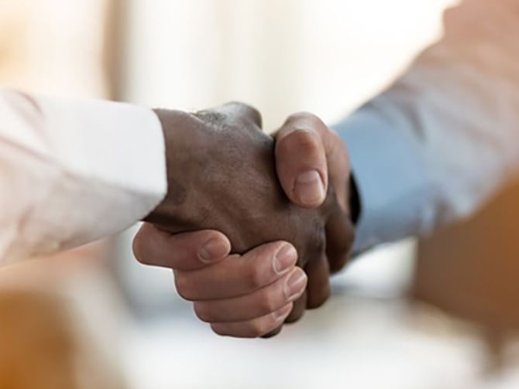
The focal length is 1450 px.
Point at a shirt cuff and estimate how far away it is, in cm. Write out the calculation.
Position in the image: (385, 179)
Edge pixels: (366, 106), (399, 239)
Size in pixels = √((399 − 366)² + (239 − 106)²) = 137 px
Real size ≈ 7.2 cm
Depth = focal length × real size ÷ size in pixels = 1450 × 7.2 ÷ 137 = 76.2 cm
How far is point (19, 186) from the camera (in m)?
0.499
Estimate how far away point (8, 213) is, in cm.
49.8
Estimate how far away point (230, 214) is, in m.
0.575
